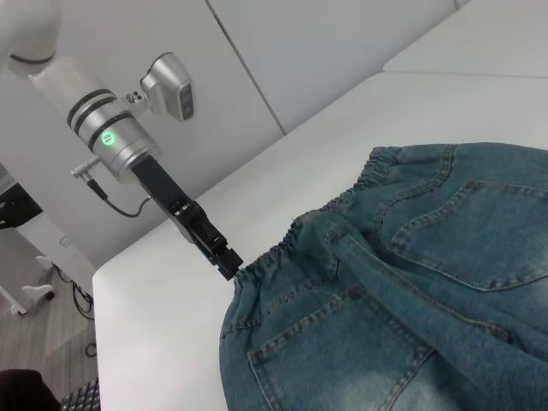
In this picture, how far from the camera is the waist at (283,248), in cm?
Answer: The range from the camera to the waist at (283,248) is 54.2cm.
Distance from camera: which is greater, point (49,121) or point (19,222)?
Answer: Comparing how far point (49,121) and point (19,222) are from the camera, the farther is point (19,222).
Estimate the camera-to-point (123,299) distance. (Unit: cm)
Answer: Seen from the camera, point (123,299) lies at a depth of 68.4cm.
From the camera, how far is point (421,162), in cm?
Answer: The z-distance from the camera to point (421,162) is 51.4cm.
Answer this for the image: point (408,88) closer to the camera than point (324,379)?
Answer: no
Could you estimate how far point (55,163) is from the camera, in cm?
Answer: Point (55,163) appears at a camera distance of 78.0cm.
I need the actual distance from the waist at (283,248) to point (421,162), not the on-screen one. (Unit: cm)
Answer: The distance from the waist at (283,248) to point (421,162) is 16.4cm.
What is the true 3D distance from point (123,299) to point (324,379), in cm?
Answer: The actual distance between point (123,299) and point (324,379) is close to 38.8cm.
